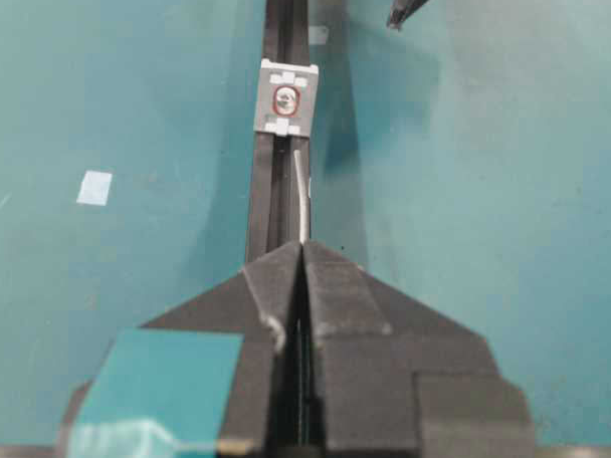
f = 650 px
Out of the point at column 448, row 45 and the metal fitting seen at column 286, row 98, closest to the camera is the metal fitting seen at column 286, row 98.
When the point at column 78, row 425 and the point at column 361, row 217 are compared by camera distance, the farther is the point at column 361, row 217.
How much farther the point at column 528, row 178 is than the point at column 277, row 194 from the camera: 77 millimetres.
The depth of the point at column 562, row 97 is 343 millimetres.
The point at column 78, row 425 and the metal fitting seen at column 286, row 98 sit about 160 millimetres from each other.
